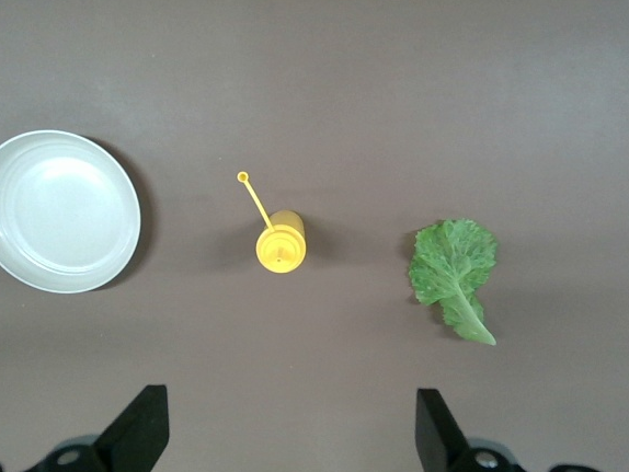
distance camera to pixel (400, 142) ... 53cm.
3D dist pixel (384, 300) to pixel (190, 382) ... 29cm.
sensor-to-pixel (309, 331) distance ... 57cm.
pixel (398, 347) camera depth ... 58cm.
